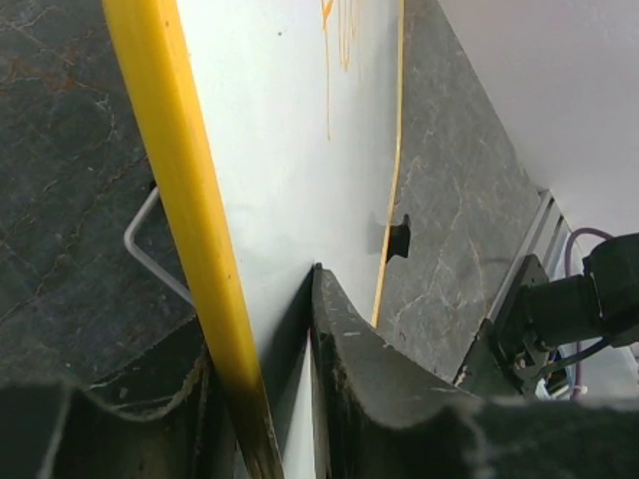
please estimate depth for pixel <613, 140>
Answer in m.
0.757 metres

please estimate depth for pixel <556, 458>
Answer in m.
0.034 metres

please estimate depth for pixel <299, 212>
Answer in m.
0.126 metres

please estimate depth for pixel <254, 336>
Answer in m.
0.095 metres

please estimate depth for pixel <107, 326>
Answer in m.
0.243 metres

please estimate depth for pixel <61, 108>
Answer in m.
0.258 metres

